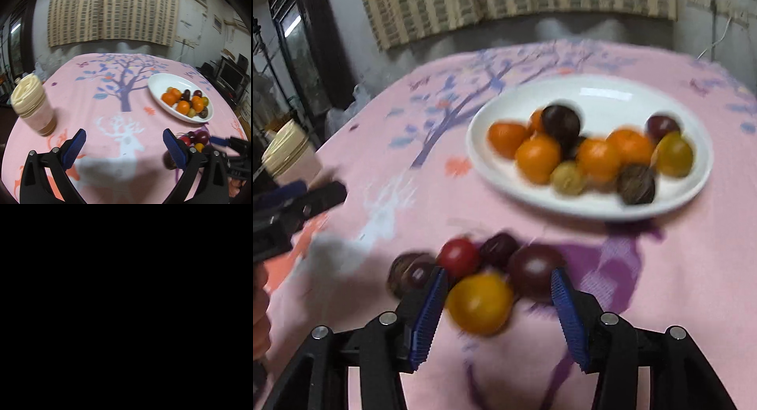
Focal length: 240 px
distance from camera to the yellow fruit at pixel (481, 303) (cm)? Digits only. 12.7
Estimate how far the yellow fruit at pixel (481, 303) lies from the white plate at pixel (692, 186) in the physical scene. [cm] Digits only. 17.2
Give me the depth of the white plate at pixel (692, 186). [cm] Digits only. 14.5
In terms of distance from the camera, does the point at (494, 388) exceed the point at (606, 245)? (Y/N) N
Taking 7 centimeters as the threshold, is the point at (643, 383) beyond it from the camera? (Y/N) Y
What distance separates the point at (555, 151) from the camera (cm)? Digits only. 19.2
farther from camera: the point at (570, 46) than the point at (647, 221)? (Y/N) Y
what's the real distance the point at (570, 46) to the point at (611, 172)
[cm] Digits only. 47.9
